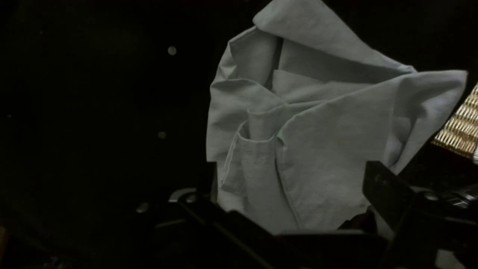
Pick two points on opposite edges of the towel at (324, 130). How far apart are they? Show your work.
True size: about 18.5 cm
Edges: (215, 76), (403, 169)
Size in the image = sqrt((403 - 215)^2 + (169 - 76)^2) = 210 px
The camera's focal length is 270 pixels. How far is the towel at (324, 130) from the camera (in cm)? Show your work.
Depth = focal length * true size / size in the image = 270 * 18.5 / 210 = 23.8 cm
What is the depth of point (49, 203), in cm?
21.9
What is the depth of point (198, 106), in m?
0.224
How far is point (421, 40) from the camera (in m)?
0.254
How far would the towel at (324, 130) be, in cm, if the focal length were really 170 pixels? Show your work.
Depth = focal length * true size / size in the image = 170 * 18.5 / 210 = 15.0 cm
